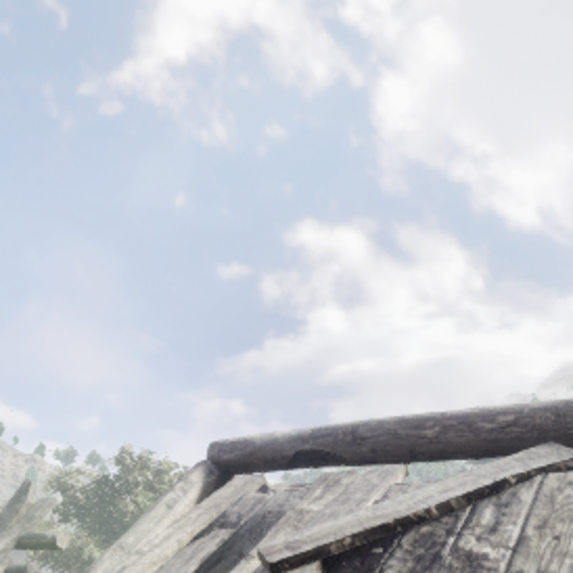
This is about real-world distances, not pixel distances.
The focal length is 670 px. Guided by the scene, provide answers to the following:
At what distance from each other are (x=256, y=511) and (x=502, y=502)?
2.19 meters

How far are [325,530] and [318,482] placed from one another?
4.47ft

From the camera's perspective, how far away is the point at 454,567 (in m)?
4.60

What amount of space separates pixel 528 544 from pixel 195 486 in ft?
13.8

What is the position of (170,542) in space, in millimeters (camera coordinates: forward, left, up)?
(6012, 1095, -2343)

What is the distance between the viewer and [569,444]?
6124 millimetres

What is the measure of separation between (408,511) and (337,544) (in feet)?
1.97

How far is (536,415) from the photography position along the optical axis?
6266 mm

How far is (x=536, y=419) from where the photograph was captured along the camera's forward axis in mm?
6258

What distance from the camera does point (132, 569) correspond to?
5583mm

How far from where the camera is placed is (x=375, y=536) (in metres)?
5.12

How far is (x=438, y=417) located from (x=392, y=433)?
19.0 inches

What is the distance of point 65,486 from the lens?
27.4 meters

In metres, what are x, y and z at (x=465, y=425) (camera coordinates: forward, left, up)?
(6.60, -1.50, -1.28)

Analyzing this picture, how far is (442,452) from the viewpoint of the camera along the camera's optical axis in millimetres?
6728

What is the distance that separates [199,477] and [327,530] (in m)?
3.13

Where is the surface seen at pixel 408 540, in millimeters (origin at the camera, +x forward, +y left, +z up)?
(5094, -786, -1816)

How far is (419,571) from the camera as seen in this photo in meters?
4.65
